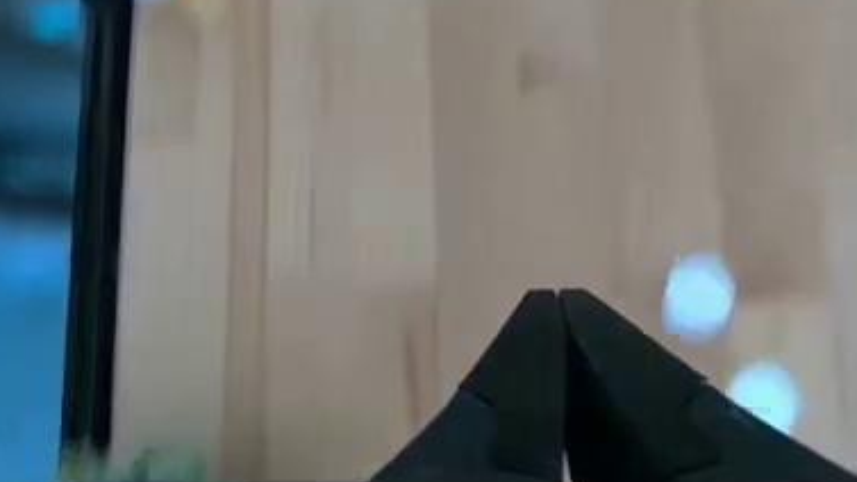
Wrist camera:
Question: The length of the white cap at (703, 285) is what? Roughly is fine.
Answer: about 43 mm

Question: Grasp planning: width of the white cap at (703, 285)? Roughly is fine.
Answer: about 30 mm

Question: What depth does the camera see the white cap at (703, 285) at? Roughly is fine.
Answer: about 340 mm

